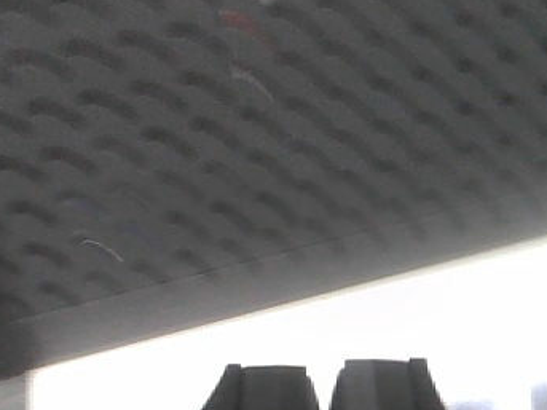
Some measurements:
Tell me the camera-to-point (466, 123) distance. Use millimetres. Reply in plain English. 282 mm.
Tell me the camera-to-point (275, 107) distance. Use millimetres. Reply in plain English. 267 mm.
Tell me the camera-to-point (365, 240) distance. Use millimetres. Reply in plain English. 294 mm.
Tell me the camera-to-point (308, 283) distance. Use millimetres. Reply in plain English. 298 mm.
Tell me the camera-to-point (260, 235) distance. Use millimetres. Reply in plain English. 286 mm.
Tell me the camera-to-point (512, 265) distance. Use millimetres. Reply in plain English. 309 mm.
